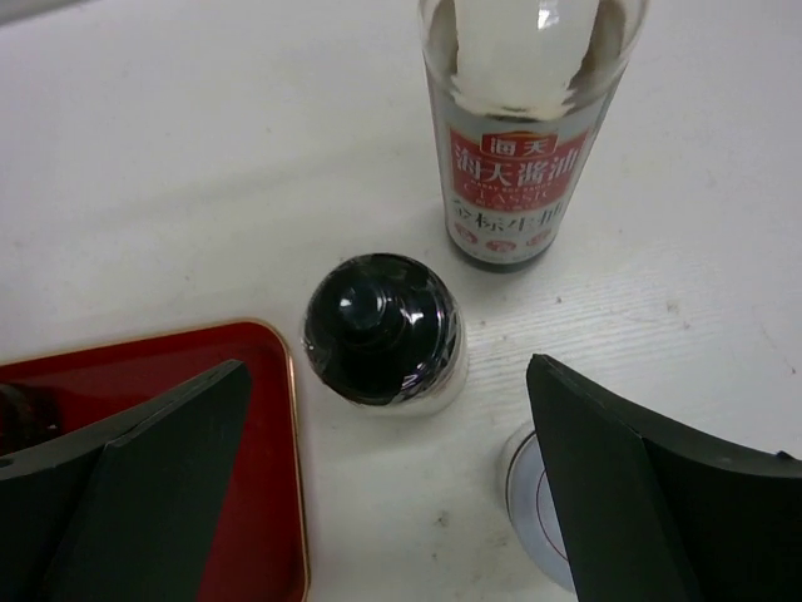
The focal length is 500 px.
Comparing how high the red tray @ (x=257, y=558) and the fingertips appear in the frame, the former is lower.
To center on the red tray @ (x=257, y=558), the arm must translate left.
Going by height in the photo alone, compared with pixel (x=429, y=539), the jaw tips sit higher.
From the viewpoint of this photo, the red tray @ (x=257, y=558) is 26.9 cm away.
